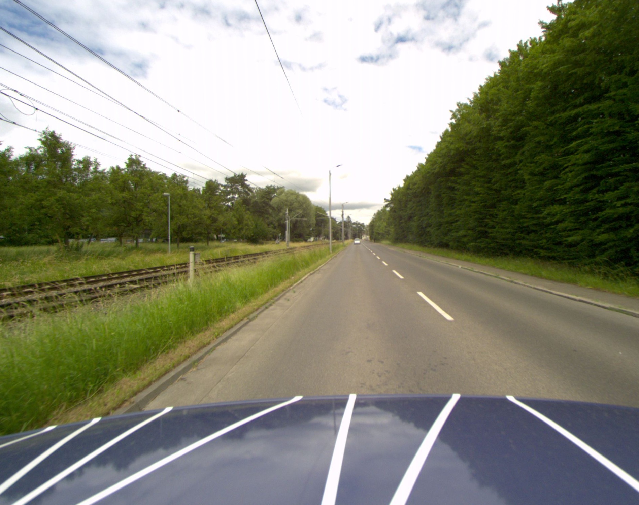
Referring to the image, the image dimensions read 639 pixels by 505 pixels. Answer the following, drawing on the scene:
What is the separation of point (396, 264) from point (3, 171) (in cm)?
2330

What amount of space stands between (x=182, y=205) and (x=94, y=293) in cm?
3143

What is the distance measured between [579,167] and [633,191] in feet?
9.50

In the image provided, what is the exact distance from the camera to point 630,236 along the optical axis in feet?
28.7

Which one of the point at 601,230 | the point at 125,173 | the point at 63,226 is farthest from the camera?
the point at 125,173

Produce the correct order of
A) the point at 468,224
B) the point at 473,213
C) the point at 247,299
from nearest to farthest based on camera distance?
the point at 247,299
the point at 468,224
the point at 473,213

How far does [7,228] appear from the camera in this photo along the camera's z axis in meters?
27.1

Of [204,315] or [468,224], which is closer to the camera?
[204,315]

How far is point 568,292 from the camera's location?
8444mm

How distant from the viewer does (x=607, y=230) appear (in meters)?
9.49

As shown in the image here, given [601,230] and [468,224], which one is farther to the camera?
[468,224]

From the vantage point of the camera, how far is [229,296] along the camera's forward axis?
743 cm

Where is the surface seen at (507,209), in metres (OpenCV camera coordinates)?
(11.84, -2.64, 17.86)

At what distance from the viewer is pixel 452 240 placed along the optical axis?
93.3 feet

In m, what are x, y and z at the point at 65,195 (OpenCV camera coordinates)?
(-17.77, -4.12, 23.86)

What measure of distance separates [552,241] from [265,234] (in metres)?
63.2

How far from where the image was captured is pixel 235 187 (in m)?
77.0

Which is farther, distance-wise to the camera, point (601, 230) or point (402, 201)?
point (402, 201)

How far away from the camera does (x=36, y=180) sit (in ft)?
66.3

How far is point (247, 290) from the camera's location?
8599mm

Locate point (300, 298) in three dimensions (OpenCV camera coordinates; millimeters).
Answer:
(-494, 1327, 9110)

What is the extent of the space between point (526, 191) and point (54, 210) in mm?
30512

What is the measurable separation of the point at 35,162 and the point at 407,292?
95.6 feet
